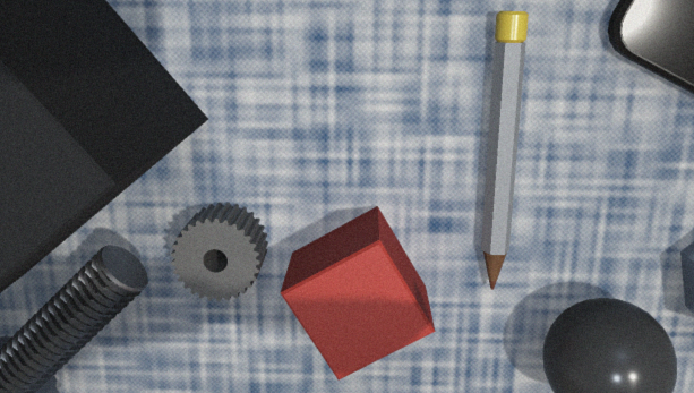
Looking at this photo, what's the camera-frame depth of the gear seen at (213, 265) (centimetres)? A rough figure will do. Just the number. 22
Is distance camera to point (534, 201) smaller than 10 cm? nope
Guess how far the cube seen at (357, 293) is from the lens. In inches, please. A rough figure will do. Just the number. 8
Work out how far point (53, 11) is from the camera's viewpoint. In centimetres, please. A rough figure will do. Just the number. 17
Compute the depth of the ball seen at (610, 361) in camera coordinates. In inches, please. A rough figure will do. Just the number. 8
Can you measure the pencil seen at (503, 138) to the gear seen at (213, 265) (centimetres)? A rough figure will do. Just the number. 11
